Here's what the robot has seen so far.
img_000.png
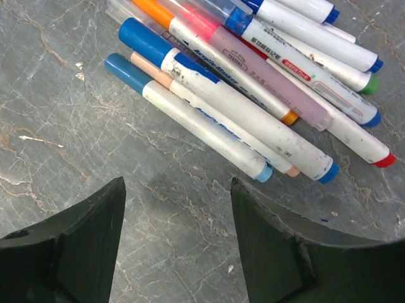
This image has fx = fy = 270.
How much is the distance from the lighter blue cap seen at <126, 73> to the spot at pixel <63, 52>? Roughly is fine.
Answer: Approximately 5 cm.
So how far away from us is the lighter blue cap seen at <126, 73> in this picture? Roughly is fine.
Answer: 16 cm, roughly.
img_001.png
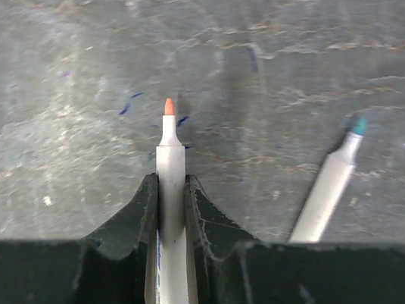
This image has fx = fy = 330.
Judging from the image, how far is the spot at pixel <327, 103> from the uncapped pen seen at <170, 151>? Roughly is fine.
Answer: About 8 cm.
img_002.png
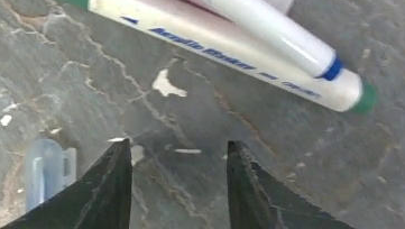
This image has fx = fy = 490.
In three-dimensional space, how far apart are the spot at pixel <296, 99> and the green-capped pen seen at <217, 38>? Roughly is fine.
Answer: I'd say 4 cm.
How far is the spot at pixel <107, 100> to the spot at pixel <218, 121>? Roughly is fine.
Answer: It comes to 4 cm.
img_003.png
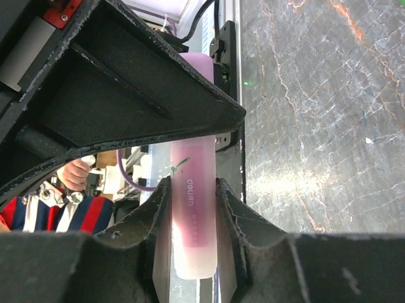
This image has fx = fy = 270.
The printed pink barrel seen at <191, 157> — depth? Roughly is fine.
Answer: The camera is 13 cm from the printed pink barrel seen at <191, 157>.
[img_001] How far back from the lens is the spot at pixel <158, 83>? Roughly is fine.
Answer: About 15 cm from the camera.
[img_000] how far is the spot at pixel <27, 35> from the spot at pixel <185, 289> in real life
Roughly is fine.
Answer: Roughly 20 cm in a straight line.
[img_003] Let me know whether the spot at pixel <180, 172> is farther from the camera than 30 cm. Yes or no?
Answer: No.
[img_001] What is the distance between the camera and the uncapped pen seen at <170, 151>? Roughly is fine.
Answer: It's roughly 14 cm from the lens.
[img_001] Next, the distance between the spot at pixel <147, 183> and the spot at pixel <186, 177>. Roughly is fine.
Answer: My estimate is 2 cm.
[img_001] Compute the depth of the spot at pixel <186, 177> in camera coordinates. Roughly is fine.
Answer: Looks like 14 cm.
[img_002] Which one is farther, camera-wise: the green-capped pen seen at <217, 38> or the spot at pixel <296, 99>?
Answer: Probably the spot at pixel <296, 99>.
